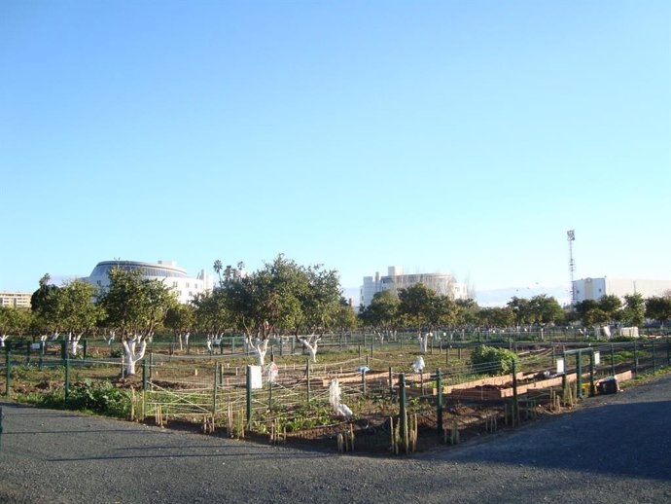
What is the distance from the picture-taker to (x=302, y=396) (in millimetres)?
17062

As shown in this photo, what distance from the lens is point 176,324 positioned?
51.4 metres

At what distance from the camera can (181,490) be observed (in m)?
8.24

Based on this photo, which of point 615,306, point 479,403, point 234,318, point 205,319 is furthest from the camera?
point 615,306

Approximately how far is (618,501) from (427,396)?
682 cm

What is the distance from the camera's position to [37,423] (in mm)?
13367

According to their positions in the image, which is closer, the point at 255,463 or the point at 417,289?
the point at 255,463

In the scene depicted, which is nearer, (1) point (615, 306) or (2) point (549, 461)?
(2) point (549, 461)

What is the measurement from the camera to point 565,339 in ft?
179

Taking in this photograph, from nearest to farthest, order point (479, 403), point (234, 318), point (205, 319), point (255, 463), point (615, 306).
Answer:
point (255, 463) → point (479, 403) → point (234, 318) → point (205, 319) → point (615, 306)

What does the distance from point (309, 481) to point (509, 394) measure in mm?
10057

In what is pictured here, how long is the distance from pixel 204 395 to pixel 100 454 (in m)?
6.46

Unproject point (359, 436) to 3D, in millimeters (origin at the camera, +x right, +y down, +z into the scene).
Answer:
(468, 3623, 12242)

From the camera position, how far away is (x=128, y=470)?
934 cm

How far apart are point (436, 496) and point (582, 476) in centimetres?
247

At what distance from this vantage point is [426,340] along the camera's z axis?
1635 inches

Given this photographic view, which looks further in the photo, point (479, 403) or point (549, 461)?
point (479, 403)

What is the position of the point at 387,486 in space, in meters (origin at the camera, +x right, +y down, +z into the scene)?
(0.70, 3.17, 8.40)

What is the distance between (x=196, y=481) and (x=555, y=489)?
4869 mm

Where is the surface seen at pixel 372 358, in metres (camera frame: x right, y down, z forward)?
(2.06, 5.87, 34.34)

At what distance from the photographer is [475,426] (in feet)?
43.8

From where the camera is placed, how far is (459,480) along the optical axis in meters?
8.69

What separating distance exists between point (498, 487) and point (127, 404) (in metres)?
9.66
